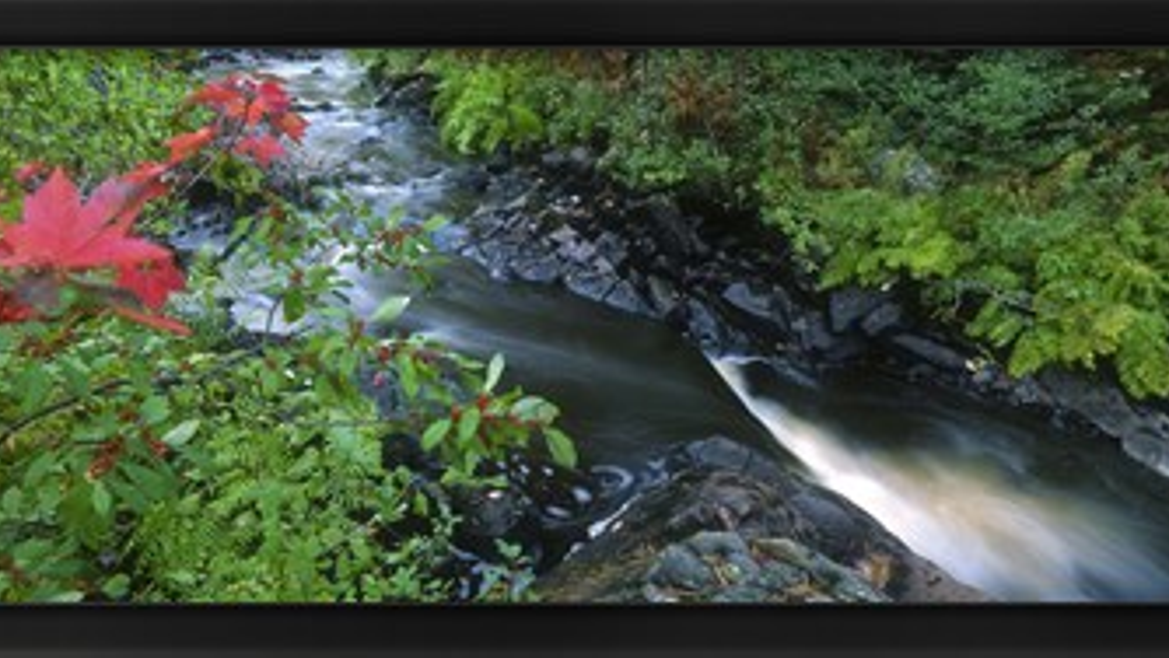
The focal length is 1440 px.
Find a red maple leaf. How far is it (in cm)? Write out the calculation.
Pixel: (82, 229)
Opposite edges: (8, 229), (169, 253)
Size in pixels = √((169 − 8)² + (253 − 229)²) = 163 px
True size ≈ 11.0 cm
Distance = focal length × true size ÷ size in pixels = 1440 × 11.0 ÷ 163 = 97.2 cm
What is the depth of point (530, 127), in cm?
138.1
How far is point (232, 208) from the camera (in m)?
1.330
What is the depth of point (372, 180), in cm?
138.7
